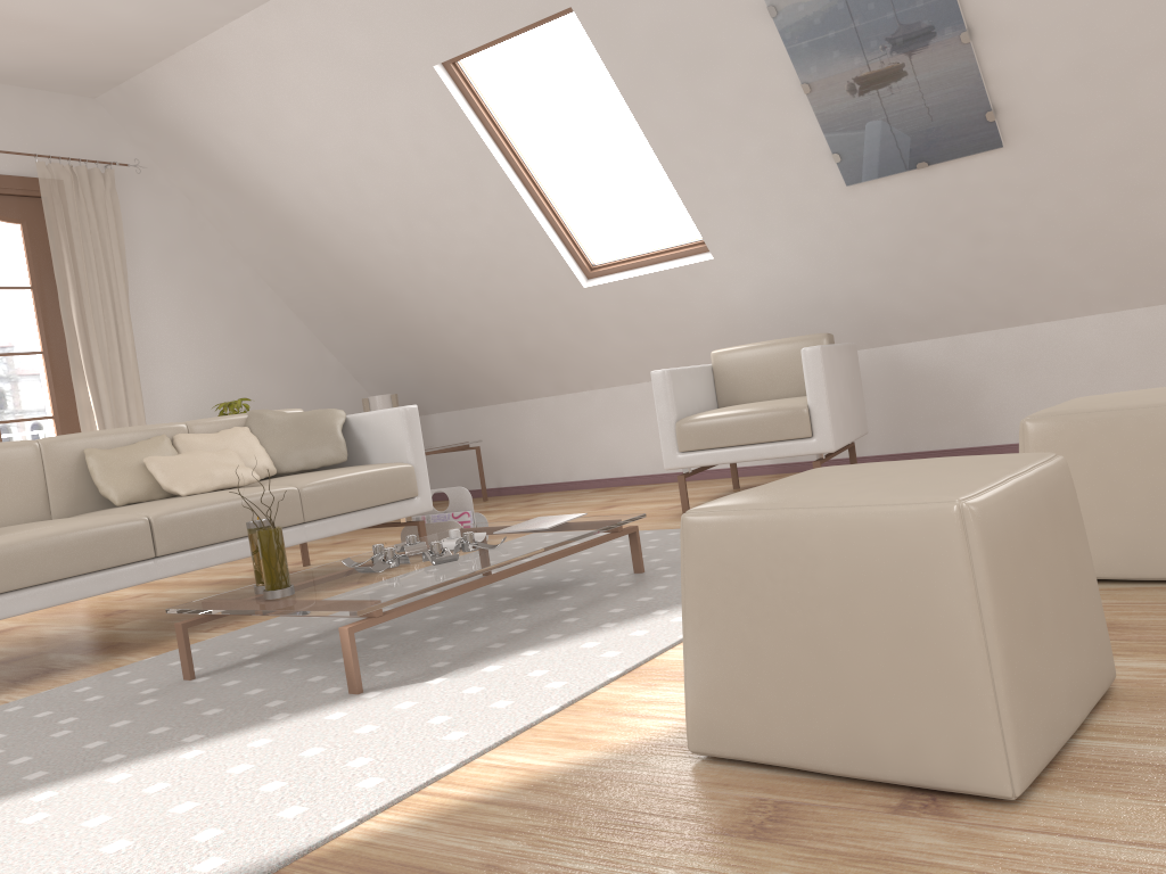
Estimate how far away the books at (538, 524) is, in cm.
321.4
